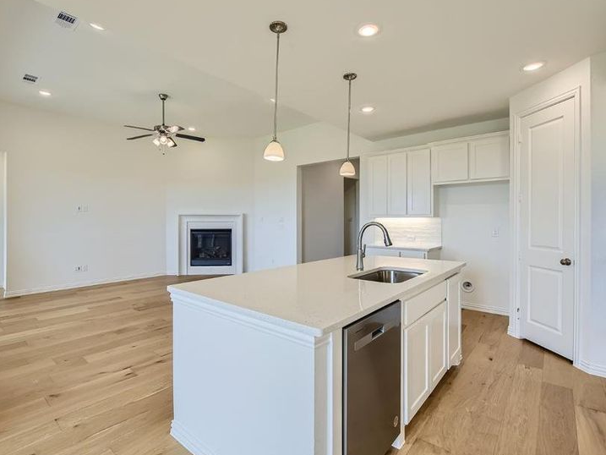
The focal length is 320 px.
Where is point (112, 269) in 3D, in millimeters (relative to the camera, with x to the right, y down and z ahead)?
(-3594, 783, 5970)

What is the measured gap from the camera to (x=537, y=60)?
2626 millimetres

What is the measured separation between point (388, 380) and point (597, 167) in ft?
8.19

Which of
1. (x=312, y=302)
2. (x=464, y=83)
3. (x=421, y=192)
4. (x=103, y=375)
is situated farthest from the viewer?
(x=421, y=192)

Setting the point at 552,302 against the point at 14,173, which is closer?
the point at 552,302

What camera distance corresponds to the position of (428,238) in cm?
478

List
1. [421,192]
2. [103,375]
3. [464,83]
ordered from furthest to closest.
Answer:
[421,192] > [464,83] > [103,375]

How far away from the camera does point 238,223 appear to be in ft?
23.2

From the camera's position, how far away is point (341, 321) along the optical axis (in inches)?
49.0

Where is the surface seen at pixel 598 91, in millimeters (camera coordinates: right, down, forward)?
(2363, -1088, 2563)

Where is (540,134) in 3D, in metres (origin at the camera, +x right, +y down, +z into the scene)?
(2.25, -0.89, 3.04)

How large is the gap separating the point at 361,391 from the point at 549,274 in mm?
2595

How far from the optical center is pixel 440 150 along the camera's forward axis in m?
4.25

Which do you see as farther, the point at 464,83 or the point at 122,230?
the point at 122,230

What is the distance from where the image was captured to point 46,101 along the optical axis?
4.71 metres

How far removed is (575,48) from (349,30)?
70.8 inches

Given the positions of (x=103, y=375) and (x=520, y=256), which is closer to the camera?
(x=103, y=375)

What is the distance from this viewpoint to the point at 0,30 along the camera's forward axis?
2876 millimetres

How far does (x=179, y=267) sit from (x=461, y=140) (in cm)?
579

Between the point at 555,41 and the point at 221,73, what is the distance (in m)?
2.63

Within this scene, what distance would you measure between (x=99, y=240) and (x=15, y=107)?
2.40 m

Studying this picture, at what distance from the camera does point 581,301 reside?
2688 millimetres

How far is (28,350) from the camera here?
9.88 ft
